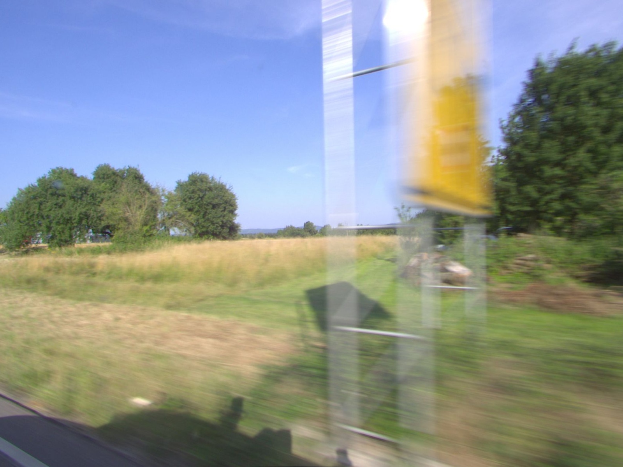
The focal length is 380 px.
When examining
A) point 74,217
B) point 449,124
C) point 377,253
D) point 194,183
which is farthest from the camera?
point 194,183

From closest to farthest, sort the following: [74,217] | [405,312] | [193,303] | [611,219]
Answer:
[405,312]
[193,303]
[611,219]
[74,217]

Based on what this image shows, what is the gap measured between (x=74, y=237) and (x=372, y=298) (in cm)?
4090

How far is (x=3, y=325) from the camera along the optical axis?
6.60 metres

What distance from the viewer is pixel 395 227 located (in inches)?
96.5

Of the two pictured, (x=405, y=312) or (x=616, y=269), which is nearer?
(x=405, y=312)

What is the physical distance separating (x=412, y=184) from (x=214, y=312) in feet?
24.4

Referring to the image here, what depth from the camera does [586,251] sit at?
13.6 metres

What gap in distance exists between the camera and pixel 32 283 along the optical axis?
44.6ft

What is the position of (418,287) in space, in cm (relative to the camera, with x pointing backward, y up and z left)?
(-1221, -164, -336)

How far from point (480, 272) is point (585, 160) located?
6676 millimetres

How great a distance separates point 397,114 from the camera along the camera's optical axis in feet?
8.15

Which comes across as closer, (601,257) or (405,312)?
(405,312)

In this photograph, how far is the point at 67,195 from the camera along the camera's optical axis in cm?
4179

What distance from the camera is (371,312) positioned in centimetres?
897

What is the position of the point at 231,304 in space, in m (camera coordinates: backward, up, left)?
(-9.55, -1.73, 2.03)

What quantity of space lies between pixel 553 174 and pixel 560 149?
0.94 meters

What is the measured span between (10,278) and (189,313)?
35.1 feet

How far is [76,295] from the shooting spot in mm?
10917

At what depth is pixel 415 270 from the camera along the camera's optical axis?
13268 millimetres

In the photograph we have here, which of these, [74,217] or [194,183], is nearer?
[74,217]

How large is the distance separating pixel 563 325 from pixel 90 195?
47.2 metres

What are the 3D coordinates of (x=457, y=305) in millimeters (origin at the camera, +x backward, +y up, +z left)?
(-9164, -1638, -3441)
